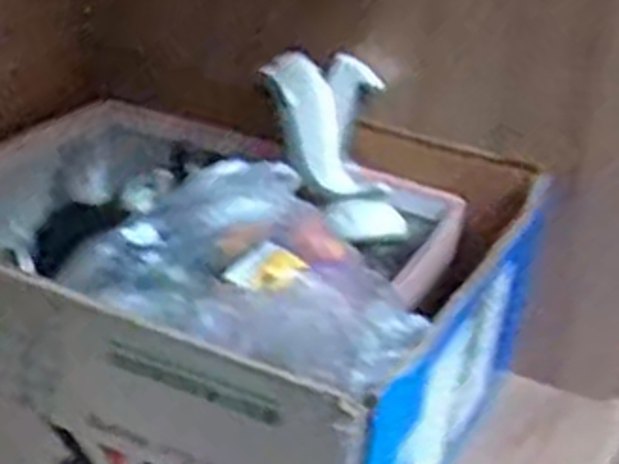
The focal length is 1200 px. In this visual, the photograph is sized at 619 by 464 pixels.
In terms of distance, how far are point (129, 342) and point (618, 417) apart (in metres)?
0.41

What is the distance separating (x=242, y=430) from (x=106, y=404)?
0.08 metres

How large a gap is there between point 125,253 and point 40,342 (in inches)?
3.08

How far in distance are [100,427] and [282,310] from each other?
0.11 metres

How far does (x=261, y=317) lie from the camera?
0.60 metres

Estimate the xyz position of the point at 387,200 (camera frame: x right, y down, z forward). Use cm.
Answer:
(5.2, -2.1, 81.1)

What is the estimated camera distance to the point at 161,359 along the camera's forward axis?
1.915 feet

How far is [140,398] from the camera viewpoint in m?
0.60

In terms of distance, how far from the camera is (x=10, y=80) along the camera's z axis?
929 millimetres

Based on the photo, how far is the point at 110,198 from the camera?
2.793ft

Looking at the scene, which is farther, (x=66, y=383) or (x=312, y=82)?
(x=312, y=82)

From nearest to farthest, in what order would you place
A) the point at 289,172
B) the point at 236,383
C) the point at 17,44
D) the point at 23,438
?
the point at 236,383, the point at 23,438, the point at 289,172, the point at 17,44

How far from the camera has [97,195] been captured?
857 mm

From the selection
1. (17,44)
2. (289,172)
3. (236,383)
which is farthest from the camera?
(17,44)

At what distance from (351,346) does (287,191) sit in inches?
8.17

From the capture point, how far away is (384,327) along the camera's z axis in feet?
1.96

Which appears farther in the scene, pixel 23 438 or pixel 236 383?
pixel 23 438

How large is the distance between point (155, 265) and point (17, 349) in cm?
9.0

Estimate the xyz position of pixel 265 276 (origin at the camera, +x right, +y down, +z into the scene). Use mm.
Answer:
(-25, 24, 662)

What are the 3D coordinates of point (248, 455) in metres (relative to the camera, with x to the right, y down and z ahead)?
(-0.030, 0.109, 0.588)

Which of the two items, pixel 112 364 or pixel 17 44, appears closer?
pixel 112 364

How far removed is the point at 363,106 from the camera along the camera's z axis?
81.4 centimetres

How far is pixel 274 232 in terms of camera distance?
2.297 ft
